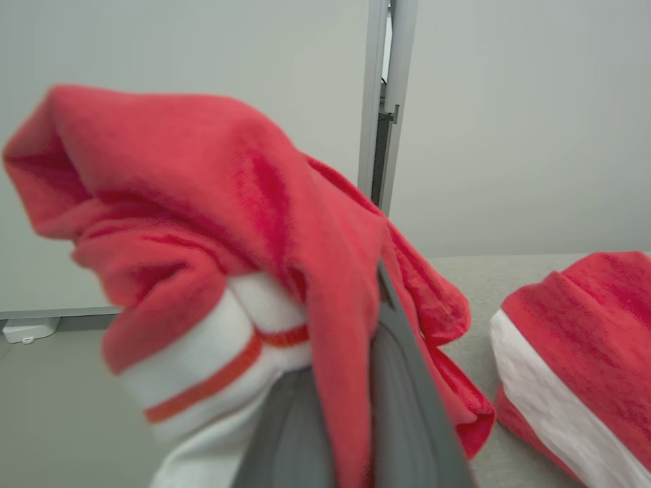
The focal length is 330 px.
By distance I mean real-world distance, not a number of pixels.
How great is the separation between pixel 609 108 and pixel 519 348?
2.319ft

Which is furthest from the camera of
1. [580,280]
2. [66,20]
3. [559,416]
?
[66,20]

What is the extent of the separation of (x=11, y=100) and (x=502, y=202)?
2.998 ft

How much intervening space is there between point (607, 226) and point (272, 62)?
87.1cm

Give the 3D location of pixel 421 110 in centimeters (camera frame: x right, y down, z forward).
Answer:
(17.7, -24.8, 59.6)

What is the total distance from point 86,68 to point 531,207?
2.903 feet

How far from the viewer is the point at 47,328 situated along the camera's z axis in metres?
0.778

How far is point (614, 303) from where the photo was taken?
17.6cm

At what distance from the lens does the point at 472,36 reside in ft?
1.758

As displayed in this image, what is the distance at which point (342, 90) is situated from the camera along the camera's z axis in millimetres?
570

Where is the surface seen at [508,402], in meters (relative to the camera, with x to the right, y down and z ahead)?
(0.118, 0.102, 0.202)

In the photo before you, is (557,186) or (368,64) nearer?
(368,64)

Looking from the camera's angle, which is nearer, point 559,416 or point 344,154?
point 559,416

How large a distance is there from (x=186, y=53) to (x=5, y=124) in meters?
0.318

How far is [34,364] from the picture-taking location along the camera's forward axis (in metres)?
0.709

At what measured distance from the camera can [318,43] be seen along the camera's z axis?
530mm

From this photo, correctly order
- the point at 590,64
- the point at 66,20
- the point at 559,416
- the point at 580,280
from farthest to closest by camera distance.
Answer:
1. the point at 590,64
2. the point at 66,20
3. the point at 580,280
4. the point at 559,416

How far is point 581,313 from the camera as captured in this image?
0.175m

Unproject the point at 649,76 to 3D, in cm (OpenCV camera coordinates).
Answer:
(65.4, -34.1, 58.1)

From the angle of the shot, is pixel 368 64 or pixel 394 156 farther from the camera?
pixel 394 156

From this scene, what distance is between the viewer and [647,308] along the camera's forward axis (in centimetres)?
16.1

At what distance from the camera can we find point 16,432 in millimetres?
585

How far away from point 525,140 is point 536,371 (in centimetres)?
60.5
